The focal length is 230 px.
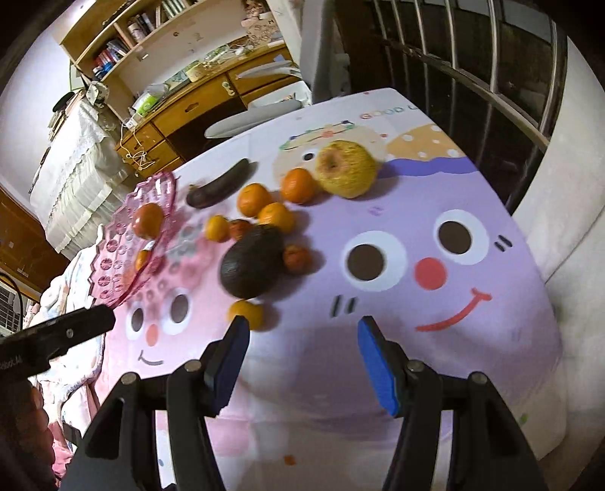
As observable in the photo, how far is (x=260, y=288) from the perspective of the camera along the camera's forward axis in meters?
0.220

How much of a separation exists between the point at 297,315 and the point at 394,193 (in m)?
0.178

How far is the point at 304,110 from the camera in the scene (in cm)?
40.6

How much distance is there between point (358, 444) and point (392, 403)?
0.146 meters

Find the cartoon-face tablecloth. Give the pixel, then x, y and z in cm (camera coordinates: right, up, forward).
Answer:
(434, 227), at (14.0, 3.6, 21.8)

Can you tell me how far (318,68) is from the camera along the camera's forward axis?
0.398m

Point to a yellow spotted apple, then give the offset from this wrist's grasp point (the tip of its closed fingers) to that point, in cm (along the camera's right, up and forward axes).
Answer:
(347, 168), offset (4.5, 13.3, 9.6)

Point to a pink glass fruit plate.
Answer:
[113, 272]

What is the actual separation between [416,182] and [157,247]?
1.106 ft

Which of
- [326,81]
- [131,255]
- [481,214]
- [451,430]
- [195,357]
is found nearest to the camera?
[451,430]

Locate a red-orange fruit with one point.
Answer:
(148, 220)

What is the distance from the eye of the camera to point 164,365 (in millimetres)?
250

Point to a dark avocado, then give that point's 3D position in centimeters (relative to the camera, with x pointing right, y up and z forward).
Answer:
(252, 261), at (-4.8, -0.1, 21.4)

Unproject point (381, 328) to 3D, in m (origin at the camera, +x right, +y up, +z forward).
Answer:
(0.070, -0.062, 0.195)

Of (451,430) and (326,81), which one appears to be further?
(326,81)

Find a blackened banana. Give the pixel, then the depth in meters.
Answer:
[221, 184], 0.333 meters

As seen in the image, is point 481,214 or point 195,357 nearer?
point 481,214

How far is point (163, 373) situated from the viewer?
246 mm

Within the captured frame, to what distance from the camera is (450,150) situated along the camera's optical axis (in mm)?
252

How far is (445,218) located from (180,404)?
26.9 cm

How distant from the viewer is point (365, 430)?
6.19 inches

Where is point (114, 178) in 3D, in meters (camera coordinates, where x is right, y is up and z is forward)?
(-1.229, 0.533, 1.049)

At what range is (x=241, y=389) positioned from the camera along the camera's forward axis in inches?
8.20
